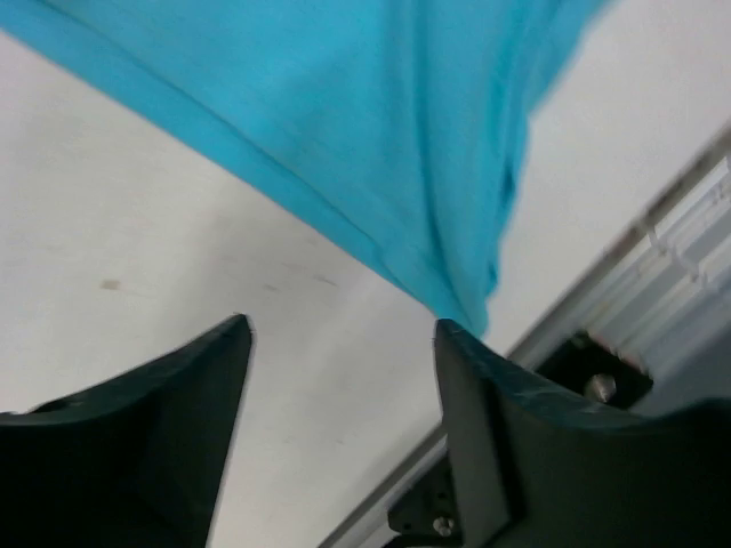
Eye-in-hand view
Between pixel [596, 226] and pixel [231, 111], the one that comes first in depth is pixel [231, 111].
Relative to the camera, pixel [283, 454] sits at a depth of 293mm.
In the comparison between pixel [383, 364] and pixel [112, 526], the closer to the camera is pixel [112, 526].
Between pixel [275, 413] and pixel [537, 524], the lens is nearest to pixel [537, 524].
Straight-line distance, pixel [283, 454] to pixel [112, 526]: 233mm.
